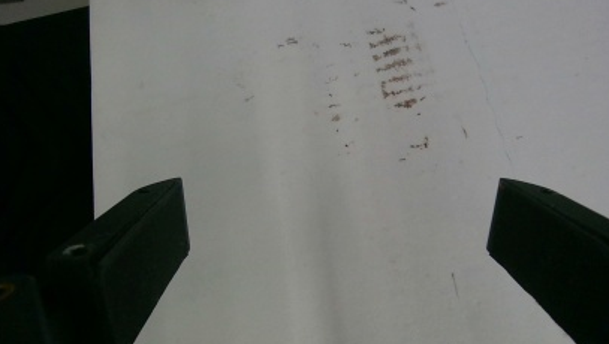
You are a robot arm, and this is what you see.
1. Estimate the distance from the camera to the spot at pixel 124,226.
about 2.7 inches
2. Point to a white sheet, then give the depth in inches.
291,217, 8.9 inches
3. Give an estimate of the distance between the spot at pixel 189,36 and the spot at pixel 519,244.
about 10.5 inches
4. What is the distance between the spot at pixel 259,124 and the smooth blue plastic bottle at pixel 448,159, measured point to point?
not in view
